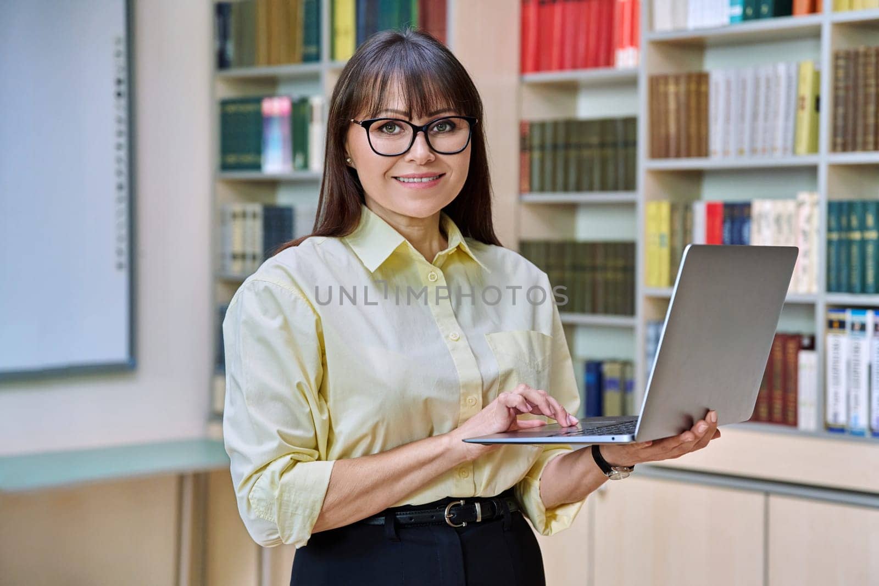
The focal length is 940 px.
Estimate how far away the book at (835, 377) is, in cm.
270.1
